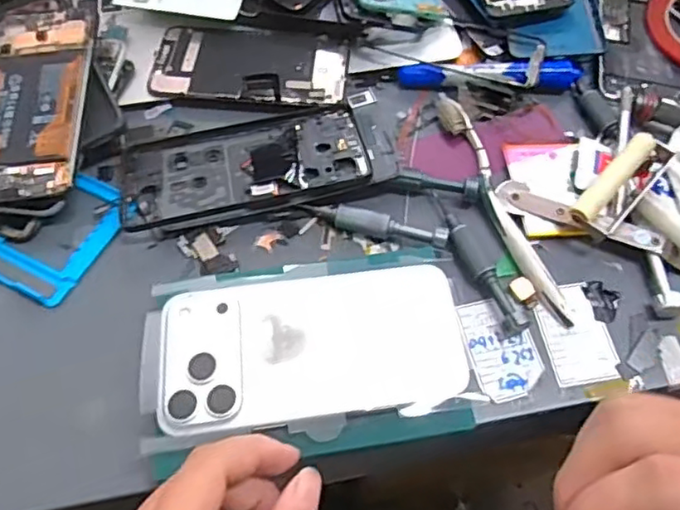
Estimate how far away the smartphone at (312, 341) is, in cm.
33.4
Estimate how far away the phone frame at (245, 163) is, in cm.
42.3
